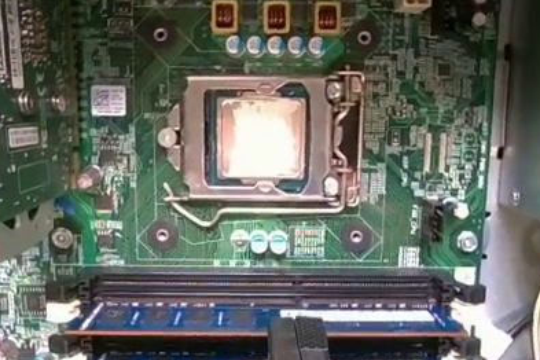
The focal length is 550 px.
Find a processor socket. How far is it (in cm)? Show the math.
Pixel: (271, 142)
Opposite edges: (167, 151), (360, 146)
Apparent span = sqrt((360 - 167)^2 + (151 - 146)^2) = 193 px
Real span ≈ 7.3 cm
Distance from the camera = focal length * real span / apparent span = 550 * 7.3 / 193 = 20.8 cm
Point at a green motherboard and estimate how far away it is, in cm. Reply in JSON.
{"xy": [313, 7], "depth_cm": 19.5}
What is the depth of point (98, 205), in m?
0.209
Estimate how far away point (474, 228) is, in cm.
21.1
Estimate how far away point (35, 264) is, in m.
0.212
